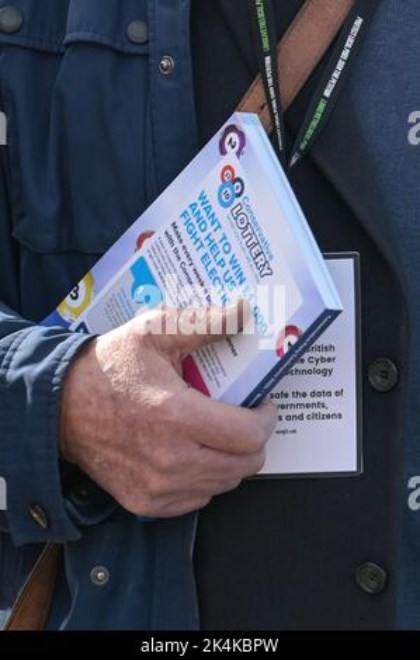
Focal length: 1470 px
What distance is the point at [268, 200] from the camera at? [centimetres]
94.0 cm.
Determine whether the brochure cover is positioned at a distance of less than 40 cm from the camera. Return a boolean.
False
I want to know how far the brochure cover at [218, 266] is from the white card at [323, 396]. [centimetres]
12.3 cm.
